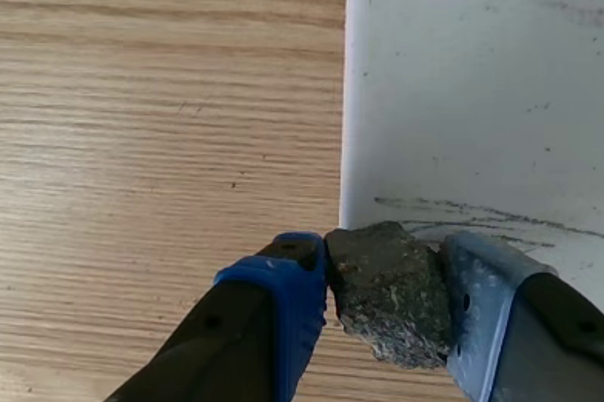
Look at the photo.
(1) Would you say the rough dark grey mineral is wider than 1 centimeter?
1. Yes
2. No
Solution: 1
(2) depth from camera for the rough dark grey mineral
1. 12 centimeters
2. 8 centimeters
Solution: 1
